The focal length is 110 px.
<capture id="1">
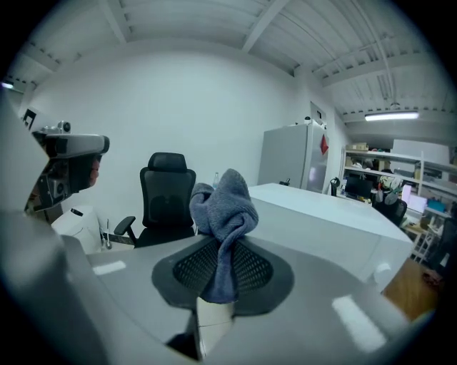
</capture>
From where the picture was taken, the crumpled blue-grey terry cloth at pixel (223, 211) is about 3.8 inches away.
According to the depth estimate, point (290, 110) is 50.2 inches from the camera.
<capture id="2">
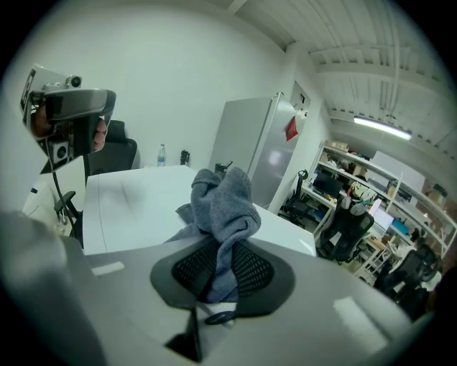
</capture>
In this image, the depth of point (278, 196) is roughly 68.6 inches.
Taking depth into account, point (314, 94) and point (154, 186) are 86.1 inches apart.
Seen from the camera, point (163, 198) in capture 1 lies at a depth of 35.5 inches.
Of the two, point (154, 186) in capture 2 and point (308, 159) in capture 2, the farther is point (308, 159) in capture 2.
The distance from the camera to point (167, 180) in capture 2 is 10.0 inches.
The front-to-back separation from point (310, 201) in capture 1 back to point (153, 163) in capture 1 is 22.8 inches.
